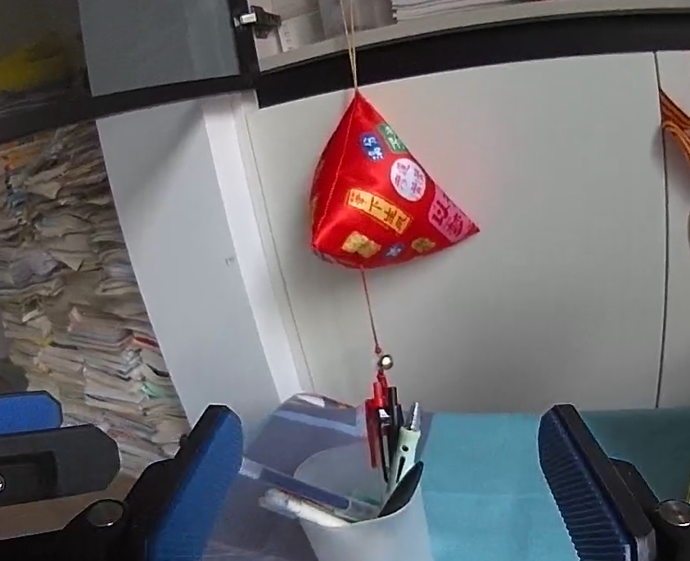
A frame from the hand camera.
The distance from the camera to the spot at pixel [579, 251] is 54.4 cm.
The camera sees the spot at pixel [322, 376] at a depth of 78.1 cm.
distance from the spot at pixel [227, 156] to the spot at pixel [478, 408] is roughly 49.1 cm
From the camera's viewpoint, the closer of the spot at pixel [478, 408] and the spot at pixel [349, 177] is the spot at pixel [349, 177].
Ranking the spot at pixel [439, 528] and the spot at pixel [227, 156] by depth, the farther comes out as the spot at pixel [227, 156].
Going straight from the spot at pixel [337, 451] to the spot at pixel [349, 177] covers 29.6 cm.
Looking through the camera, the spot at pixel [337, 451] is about 29.0 cm away.
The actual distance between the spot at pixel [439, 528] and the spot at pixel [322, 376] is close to 46.8 cm.
